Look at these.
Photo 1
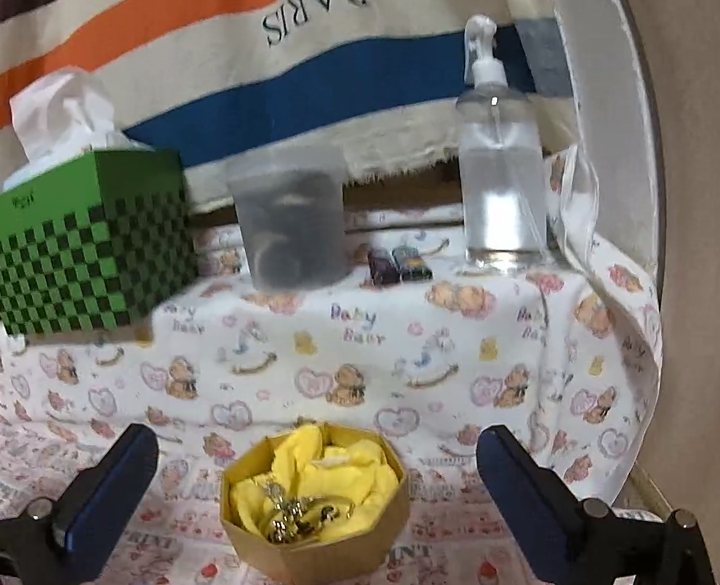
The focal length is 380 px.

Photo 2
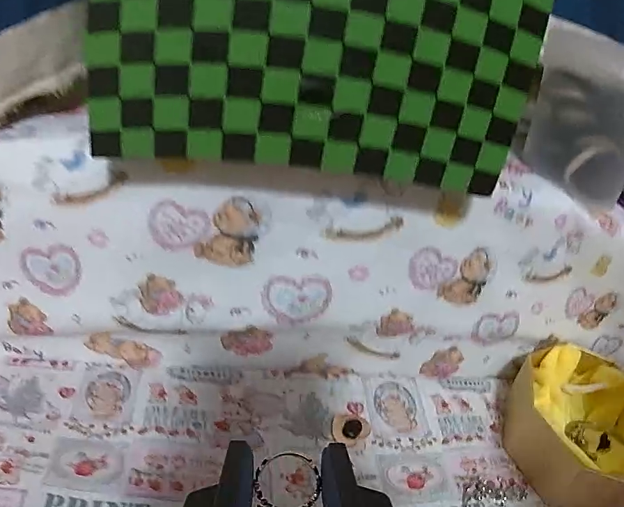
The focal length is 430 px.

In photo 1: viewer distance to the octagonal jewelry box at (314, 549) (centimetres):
16
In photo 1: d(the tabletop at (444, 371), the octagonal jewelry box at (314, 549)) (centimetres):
15
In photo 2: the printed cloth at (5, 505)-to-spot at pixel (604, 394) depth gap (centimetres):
11
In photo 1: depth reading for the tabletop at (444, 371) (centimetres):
26
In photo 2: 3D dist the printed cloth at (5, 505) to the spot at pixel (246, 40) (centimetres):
23
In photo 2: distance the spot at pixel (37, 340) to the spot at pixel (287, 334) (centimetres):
15
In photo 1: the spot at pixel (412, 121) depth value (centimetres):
28
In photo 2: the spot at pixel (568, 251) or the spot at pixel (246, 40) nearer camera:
spot at pixel (246, 40)
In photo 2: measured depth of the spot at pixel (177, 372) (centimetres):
24
